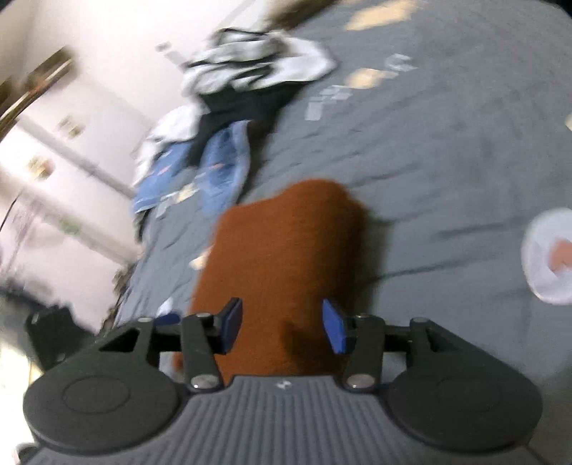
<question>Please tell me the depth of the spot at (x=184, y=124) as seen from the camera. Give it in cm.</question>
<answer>Somewhere near 109.2 centimetres.</answer>
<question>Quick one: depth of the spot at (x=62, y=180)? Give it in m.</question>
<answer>1.469 metres from the camera.</answer>
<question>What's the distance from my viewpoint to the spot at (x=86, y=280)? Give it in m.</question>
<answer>It's about 1.844 metres away.</answer>
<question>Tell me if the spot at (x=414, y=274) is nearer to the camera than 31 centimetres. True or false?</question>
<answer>True</answer>
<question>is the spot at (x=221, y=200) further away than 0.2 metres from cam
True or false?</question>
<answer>True</answer>
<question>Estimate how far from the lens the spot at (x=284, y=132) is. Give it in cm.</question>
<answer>Looks like 45.3 centimetres.</answer>
